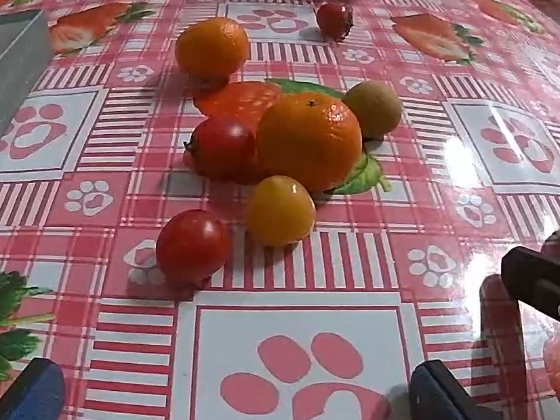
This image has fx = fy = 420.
[request] To drag the small yellow fruit at <376, 105> toward the middle of the image, which side of it do you hold, left or right?
[reply] left
[request] If the image is read out row by row starting from the top, is the orange at <308, 139> reached before the yellow tomato at <278, 206>?
[reply] yes
[request] If the aim is to nudge the small yellow fruit at <376, 105> so it ends up further from the yellow tomato at <278, 206>, should the gripper contact the small yellow fruit at <376, 105> on its right or left side from the camera's perspective?
[reply] left
